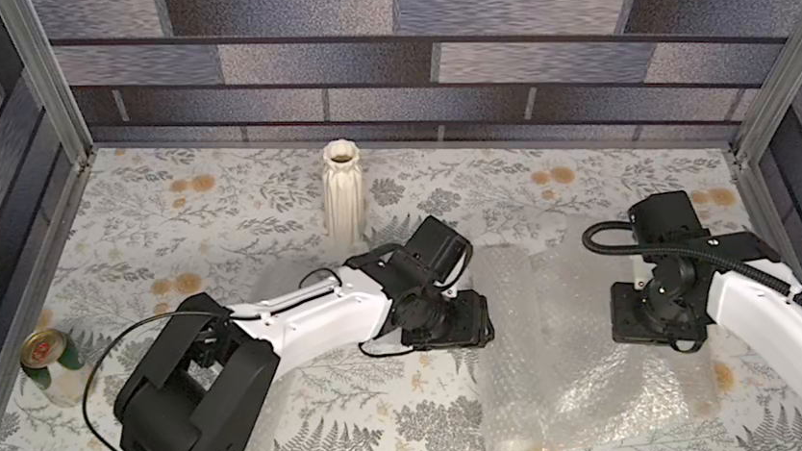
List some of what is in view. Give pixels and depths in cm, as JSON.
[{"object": "white ribbed vase", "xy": [342, 160], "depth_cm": 98.0}]
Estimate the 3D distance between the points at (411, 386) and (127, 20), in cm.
69.8
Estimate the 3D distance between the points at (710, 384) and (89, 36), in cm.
104.0
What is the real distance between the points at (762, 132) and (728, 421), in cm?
55.7
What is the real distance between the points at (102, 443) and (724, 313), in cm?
52.4
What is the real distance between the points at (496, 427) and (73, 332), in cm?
60.9
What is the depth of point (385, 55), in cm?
113.7
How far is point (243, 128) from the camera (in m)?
1.25
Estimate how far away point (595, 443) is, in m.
0.87
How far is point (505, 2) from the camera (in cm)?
106.5
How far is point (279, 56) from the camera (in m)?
1.13
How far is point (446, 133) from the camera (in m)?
1.26
